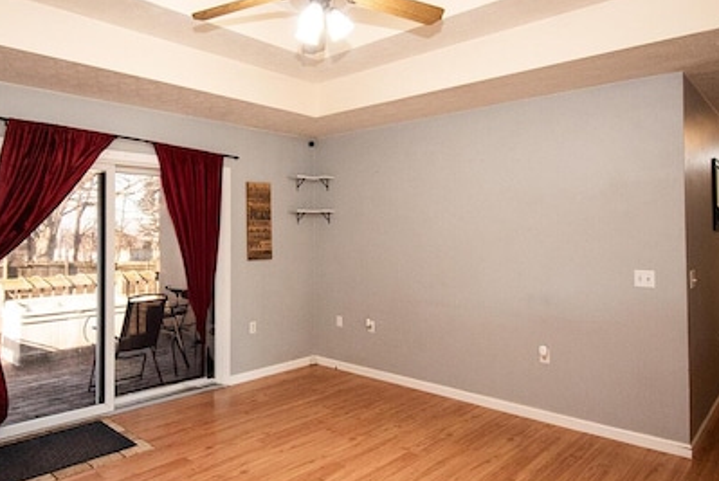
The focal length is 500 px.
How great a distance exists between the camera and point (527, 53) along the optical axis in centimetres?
349

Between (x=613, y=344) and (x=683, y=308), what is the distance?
52 centimetres

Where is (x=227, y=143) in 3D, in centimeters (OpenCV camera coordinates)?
(-132, -97, 483)

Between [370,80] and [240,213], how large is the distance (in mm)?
1825

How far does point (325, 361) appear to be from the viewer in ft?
18.7

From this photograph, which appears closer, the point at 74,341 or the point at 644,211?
the point at 644,211

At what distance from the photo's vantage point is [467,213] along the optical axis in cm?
462

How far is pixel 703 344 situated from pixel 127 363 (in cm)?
517

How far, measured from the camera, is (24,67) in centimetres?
302

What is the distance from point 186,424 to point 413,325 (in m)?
2.27

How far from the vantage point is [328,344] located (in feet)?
18.6

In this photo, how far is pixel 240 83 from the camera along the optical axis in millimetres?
3995

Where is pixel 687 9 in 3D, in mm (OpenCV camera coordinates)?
(1777, -1275, 2981)

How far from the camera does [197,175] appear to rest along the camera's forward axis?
4.50m

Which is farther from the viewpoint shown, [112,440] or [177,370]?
[177,370]

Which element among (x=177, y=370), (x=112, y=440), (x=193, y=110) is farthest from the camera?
(x=177, y=370)

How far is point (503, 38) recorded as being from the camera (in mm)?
3584

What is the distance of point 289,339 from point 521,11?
3812 mm

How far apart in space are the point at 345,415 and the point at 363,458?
796mm

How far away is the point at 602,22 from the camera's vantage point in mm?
3223

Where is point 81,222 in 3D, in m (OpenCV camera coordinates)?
(-2.40, -0.16, 4.06)

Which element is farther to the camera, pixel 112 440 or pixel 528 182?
pixel 528 182

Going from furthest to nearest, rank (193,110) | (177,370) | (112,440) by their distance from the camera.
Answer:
(177,370) > (193,110) > (112,440)
